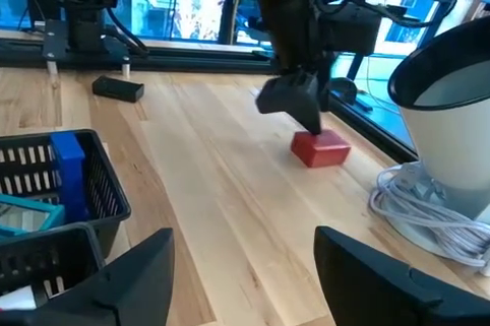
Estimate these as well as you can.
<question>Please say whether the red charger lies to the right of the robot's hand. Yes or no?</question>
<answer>Yes</answer>
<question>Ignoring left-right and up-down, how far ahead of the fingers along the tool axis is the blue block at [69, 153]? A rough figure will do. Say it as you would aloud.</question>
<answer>Twelve centimetres</answer>
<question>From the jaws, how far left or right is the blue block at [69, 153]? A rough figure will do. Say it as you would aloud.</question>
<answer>Left eleven centimetres</answer>
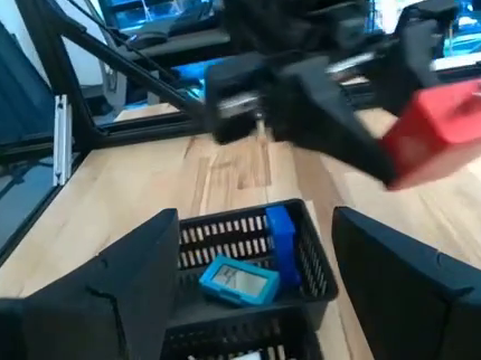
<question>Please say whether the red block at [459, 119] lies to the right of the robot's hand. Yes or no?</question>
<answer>Yes</answer>
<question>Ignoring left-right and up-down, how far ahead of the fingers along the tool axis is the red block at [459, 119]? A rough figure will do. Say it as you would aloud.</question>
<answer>Five centimetres</answer>
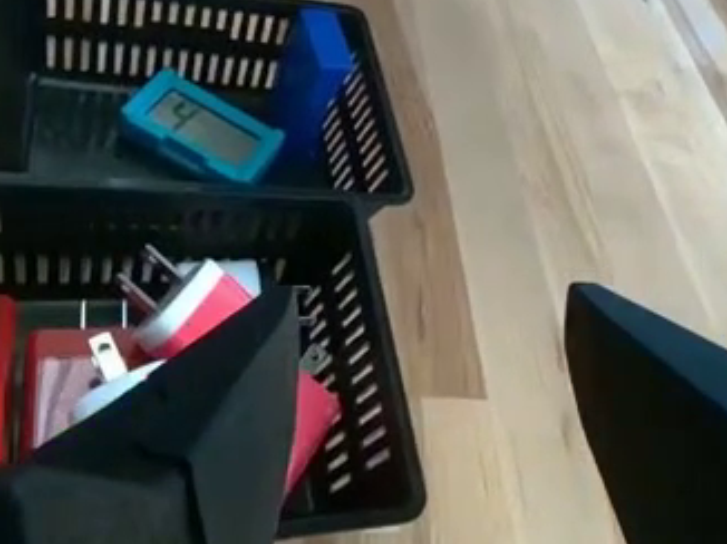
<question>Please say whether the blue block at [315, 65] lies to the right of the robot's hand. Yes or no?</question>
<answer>No</answer>
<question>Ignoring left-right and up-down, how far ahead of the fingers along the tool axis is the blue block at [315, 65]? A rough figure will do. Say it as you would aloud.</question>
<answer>Nineteen centimetres</answer>
